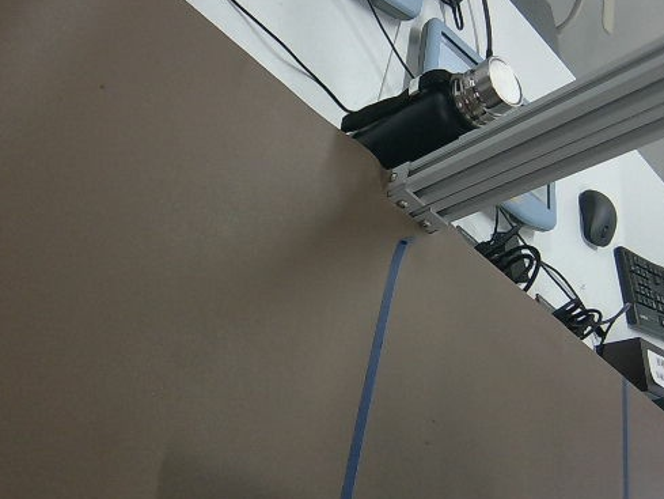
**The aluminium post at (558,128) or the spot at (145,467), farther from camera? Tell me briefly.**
Looks like the aluminium post at (558,128).

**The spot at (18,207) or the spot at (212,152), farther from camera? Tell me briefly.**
Looks like the spot at (212,152).

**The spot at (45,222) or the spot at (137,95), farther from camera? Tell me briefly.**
Looks like the spot at (137,95).

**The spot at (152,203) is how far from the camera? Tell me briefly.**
Around 412 millimeters.

